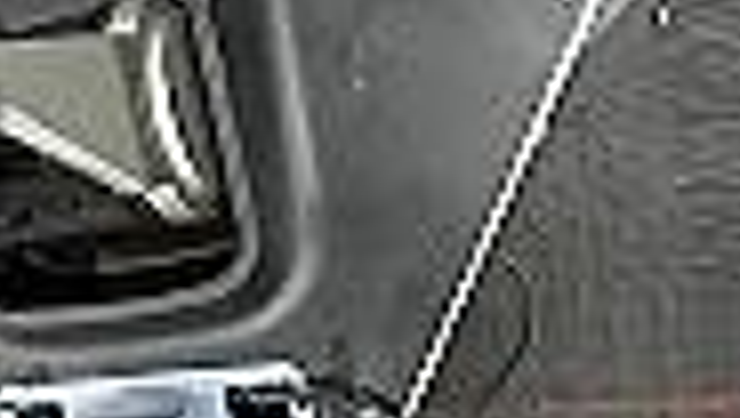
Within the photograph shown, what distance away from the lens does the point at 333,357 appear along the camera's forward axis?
0.416 m

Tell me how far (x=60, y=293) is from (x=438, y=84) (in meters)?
0.269

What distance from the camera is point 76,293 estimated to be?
1.403 feet

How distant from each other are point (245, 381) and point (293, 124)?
0.159m

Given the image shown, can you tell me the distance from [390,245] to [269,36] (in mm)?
138

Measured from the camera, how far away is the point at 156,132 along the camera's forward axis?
345 millimetres

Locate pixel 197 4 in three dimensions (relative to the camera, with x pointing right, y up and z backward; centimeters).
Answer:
(-9.5, 11.4, -37.8)

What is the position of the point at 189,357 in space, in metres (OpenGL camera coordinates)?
(-0.114, -0.094, -0.429)

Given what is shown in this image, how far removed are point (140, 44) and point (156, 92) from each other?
2.5 cm

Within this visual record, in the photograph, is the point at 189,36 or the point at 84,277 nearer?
the point at 189,36

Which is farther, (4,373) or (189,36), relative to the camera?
(4,373)

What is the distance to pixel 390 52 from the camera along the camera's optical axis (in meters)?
0.391

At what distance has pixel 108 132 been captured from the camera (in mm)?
319

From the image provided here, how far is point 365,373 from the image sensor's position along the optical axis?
0.414 metres

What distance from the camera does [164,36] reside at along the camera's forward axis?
344 millimetres

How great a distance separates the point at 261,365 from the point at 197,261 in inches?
3.06

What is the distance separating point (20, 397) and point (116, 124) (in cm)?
24.2

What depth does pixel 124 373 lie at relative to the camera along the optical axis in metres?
0.438

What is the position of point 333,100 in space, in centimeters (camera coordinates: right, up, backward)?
(-2.1, 6.1, -39.9)

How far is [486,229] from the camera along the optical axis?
39.6 centimetres
